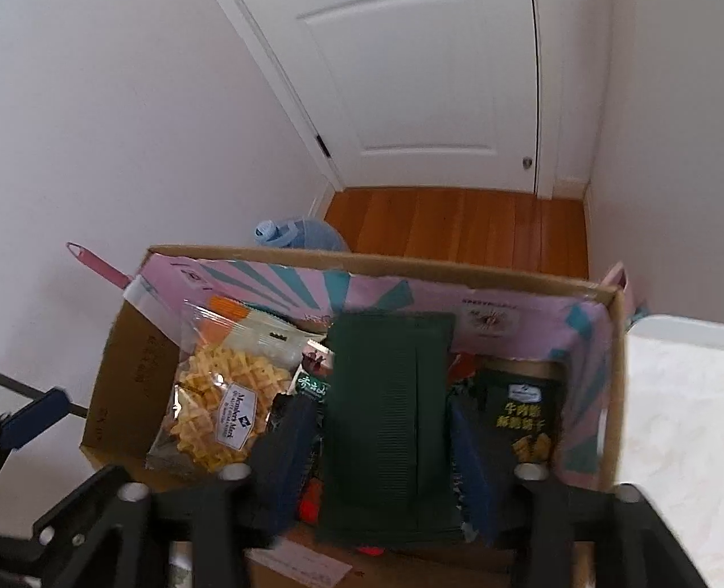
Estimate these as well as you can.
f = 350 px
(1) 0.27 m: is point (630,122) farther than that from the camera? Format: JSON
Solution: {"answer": true}
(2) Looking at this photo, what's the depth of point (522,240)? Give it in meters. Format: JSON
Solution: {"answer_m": 1.079}
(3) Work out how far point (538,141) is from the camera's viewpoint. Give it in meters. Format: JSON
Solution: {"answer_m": 0.932}
